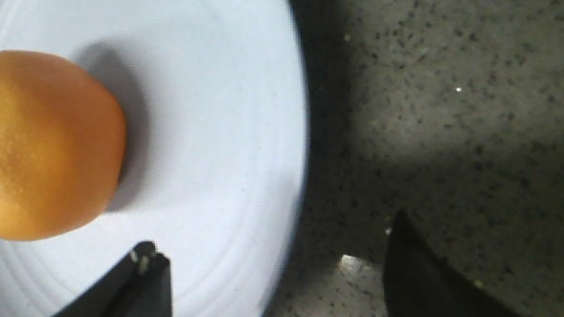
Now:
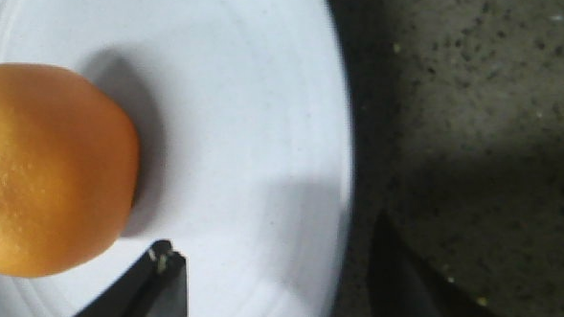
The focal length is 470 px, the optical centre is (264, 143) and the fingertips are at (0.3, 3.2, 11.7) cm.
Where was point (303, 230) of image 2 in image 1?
[270, 193]
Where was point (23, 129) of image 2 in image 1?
[26, 103]
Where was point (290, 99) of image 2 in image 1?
[259, 82]
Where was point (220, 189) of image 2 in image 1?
[198, 162]
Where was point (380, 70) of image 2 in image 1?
[334, 56]
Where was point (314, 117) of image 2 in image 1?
[279, 95]
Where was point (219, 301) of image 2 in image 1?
[196, 262]
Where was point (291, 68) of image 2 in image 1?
[260, 55]
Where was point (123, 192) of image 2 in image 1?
[111, 163]
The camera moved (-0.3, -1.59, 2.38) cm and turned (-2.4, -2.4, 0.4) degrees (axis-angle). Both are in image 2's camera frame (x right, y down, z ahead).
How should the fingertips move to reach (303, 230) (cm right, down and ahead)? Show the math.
Same point in image 1: (270, 193)
Lens distortion: small
Without the rotation = (270, 193) rotated by (2.4, 2.4, -0.4) degrees = (290, 173)
Shift in y = 173 - 230 = -57 px
Pixels from centre = 173 - 143 = 30 px
Depth = (focal length · move down - pixels from centre · move ahead) / shift = (470 · (-1.59) - 30 · 2.38) / (-57) = (-747.3 - 71.4) / (-57) = -818.7 / (-57) = 14.4 cm
Right of the camera = (x - centre x) · depth / focal length = (303 - 264) · 14.4 / 470 = 1.2 cm
Down from the camera = (y - centre y) · depth / focal length = (230 - 143) · 14.4 / 470 = 2.7 cm
Offset = (right, down, depth) - fingertips = (1.2, 2.7, 14.4) - (0.3, 3.2, 11.7) = (0.9, -0.5, 2.7) cm
Is that point where the fingertips would close? no
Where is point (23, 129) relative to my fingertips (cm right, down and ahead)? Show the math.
Same point in image 1: (26, 103)
Lens distortion: small
Without the rotation = (26, 103) rotated by (2.4, 2.4, -0.4) degrees = (49, 86)
Shift in y = 86 - 129 = -43 px
Pixels from centre = 86 - 143 = -57 px
Depth = (focal length · move down - pixels from centre · move ahead) / shift = (470 · (-1.59) - (-57) · 2.38) / (-43) = (-747.3 - (-135.66)) / (-43) = -611.64 / (-43) = 14.2 cm
Right of the camera = (x - centre x) · depth / focal length = (23 - 264) · 14.2 / 470 = -7.3 cm
Down from the camera = (y - centre y) · depth / focal length = (129 - 143) · 14.2 / 470 = -0.4 cm
Offset = (right, down, depth) - fingertips = (-7.3, -0.4, 14.2) - (0.3, 3.2, 11.7) = (-7.6, -3.6, 2.5) cm
Is that point where the fingertips would close? no
